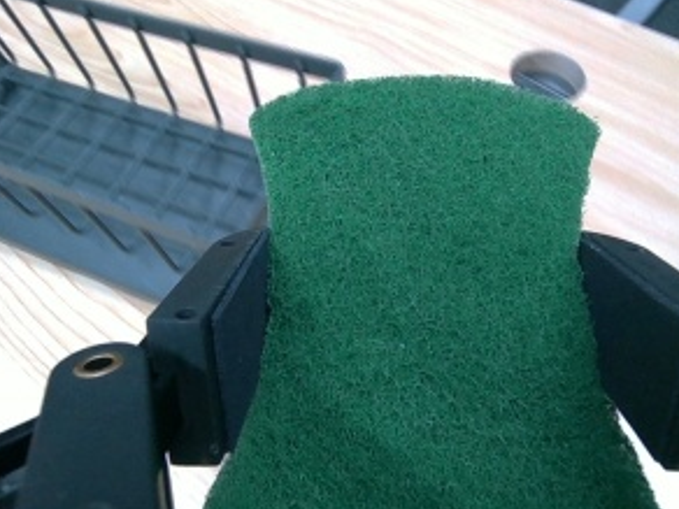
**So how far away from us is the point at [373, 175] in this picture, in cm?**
9.3 centimetres

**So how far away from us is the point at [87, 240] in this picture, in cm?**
27.1 centimetres

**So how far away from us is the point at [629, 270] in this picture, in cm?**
7.8 centimetres

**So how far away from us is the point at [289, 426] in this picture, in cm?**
8.6 centimetres

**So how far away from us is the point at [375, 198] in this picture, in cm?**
9.2 centimetres

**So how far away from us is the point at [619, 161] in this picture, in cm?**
29.0 centimetres

